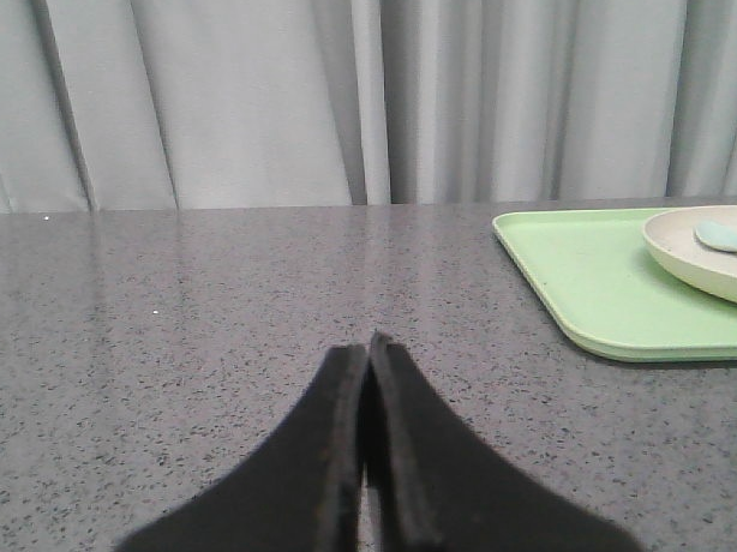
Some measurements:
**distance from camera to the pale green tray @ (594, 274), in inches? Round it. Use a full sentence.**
The distance between the lens and the pale green tray @ (594, 274) is 17 in.

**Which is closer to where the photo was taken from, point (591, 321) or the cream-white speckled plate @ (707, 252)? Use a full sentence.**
Between point (591, 321) and the cream-white speckled plate @ (707, 252), the lens is nearest to point (591, 321).

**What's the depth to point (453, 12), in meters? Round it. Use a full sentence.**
In this image, the depth of point (453, 12) is roughly 0.59 m.

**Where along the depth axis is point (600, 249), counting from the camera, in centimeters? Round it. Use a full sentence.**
Along the camera's viewing axis, point (600, 249) is 49 cm out.

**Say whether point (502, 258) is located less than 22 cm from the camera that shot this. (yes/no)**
No

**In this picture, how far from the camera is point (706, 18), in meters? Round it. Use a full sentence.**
The camera is separated from point (706, 18) by 0.60 m.

